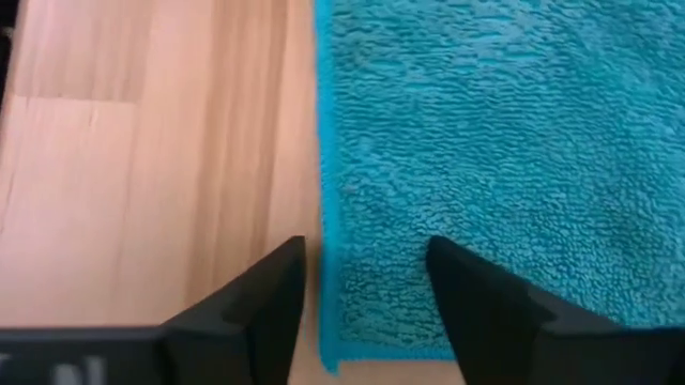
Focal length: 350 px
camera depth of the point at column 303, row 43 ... 0.11m
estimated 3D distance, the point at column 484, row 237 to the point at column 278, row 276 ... 0.07m
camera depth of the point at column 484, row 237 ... 0.11m
